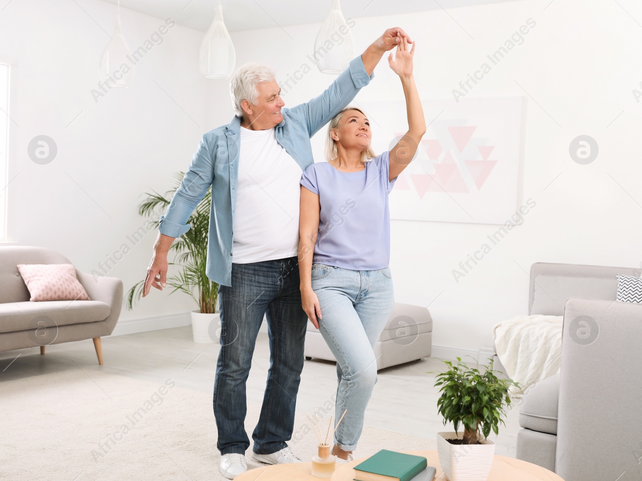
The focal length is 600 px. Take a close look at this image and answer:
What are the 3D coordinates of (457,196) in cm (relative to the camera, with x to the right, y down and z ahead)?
(108, -35, 479)

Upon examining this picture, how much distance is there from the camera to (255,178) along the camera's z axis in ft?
7.35

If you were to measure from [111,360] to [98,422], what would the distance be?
142cm

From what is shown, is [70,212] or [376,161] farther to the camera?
[70,212]

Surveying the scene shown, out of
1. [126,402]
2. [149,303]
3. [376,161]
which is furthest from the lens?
[149,303]

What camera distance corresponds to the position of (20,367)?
4003mm

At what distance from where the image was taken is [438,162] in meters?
4.84

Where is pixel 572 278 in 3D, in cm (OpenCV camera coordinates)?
(173, 26, 419)

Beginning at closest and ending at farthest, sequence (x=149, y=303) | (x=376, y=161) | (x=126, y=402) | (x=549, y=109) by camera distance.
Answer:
(x=376, y=161), (x=126, y=402), (x=549, y=109), (x=149, y=303)

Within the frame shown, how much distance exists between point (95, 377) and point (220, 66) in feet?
6.84

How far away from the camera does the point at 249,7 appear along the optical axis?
525 centimetres

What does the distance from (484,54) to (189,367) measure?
322cm

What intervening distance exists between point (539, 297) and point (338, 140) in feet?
8.65

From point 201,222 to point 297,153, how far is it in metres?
2.99

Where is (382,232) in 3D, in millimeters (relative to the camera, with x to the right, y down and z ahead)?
(219, -29, 2143)

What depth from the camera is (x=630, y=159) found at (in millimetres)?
4250

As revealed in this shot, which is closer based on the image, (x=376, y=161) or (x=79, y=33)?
(x=376, y=161)

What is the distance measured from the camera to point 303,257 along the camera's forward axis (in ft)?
6.91

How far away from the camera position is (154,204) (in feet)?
17.7

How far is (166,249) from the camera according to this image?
2261 mm

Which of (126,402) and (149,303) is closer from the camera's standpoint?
(126,402)

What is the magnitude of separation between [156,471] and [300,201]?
3.93 ft

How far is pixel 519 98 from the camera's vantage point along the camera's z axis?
14.9 feet
